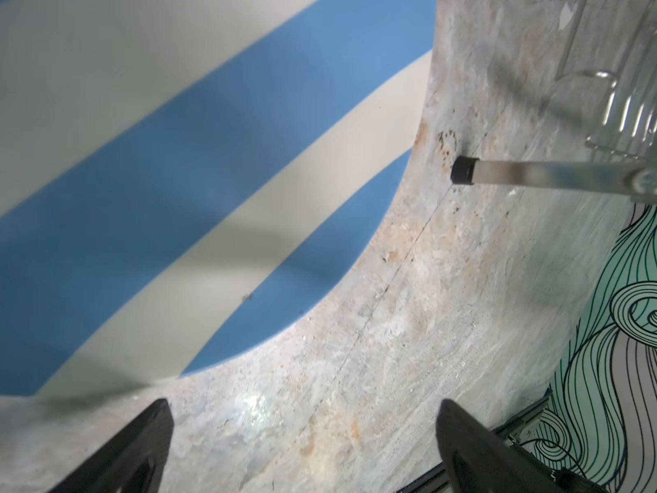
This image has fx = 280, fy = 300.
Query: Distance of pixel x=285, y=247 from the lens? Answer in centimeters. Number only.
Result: 11.7
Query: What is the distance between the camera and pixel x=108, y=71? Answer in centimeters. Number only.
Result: 6.8
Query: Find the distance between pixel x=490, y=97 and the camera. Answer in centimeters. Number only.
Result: 18.1
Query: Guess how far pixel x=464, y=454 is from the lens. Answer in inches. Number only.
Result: 3.2
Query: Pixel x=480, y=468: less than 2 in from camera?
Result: no
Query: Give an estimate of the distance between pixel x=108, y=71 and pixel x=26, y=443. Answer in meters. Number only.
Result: 0.108
